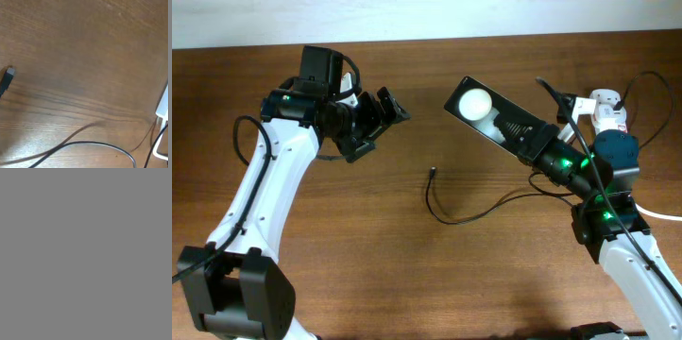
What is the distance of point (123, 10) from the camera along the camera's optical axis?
1.246ft

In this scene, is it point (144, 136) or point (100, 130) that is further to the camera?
point (144, 136)

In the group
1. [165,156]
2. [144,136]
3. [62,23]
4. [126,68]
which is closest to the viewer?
[62,23]

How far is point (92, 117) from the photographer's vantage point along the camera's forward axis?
0.419 meters

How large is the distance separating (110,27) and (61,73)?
0.104 meters

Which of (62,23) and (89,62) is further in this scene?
(89,62)

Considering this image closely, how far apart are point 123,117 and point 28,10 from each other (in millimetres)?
291

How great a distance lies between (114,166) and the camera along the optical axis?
527 mm

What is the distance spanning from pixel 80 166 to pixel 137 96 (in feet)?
0.558

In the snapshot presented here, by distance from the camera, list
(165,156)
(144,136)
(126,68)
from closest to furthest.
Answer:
(126,68), (144,136), (165,156)

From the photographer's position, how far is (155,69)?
0.502 metres

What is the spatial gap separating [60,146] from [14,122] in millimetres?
105

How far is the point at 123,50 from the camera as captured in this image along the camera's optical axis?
414mm

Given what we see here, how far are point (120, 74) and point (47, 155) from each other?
17.9 centimetres

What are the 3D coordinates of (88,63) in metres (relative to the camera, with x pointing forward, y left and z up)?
(0.367, -0.005, 0.030)

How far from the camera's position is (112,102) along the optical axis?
0.442 m

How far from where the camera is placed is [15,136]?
0.321 meters

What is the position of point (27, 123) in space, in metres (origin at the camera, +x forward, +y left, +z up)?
(0.326, 0.076, -0.052)

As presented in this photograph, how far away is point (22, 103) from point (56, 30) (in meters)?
0.101

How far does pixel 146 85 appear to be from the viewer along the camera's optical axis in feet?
1.642

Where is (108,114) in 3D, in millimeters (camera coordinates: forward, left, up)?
(446, -43, -53)

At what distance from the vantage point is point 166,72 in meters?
0.535
